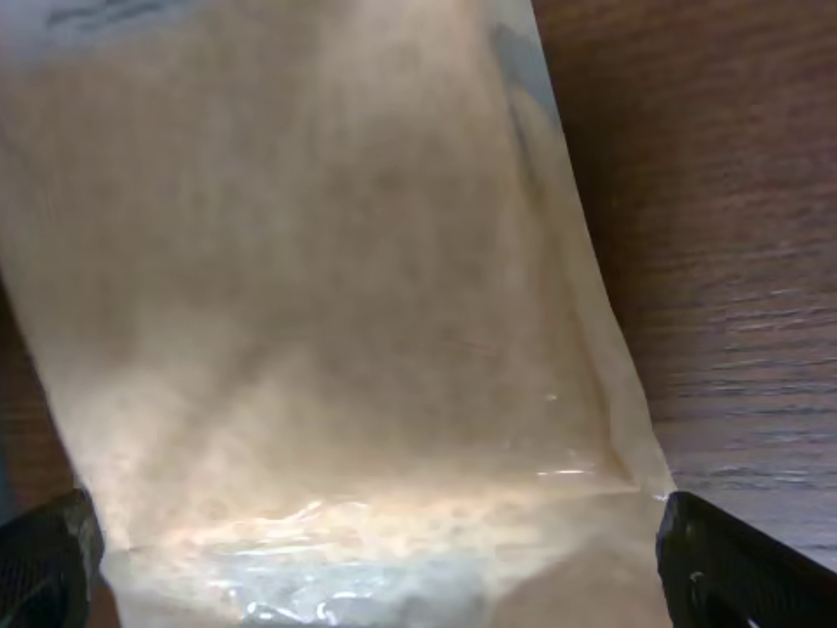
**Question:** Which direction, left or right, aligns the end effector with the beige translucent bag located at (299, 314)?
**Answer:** left

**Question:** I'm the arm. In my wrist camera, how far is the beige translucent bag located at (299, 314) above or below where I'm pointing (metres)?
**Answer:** up: 0.022 metres

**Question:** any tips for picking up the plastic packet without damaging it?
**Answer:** grip it gently by the edges so the thin plastic doesn't tear.

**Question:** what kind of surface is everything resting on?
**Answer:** a dark brown wood-grain surface

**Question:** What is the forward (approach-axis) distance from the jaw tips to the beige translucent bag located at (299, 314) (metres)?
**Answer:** 0.035 metres

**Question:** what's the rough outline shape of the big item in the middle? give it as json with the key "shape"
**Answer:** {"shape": "rectangular"}

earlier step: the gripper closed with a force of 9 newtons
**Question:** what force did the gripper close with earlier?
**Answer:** 9 newtons

